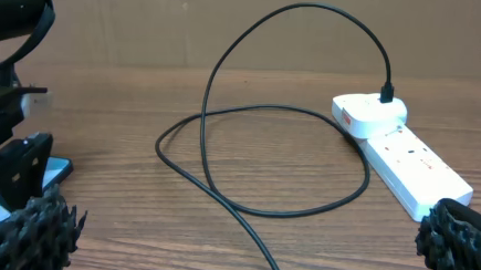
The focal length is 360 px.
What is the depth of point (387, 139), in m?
0.388
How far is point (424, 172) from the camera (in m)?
0.343
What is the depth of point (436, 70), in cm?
60.9
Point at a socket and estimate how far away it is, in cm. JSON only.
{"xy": [405, 152], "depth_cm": 37.1}
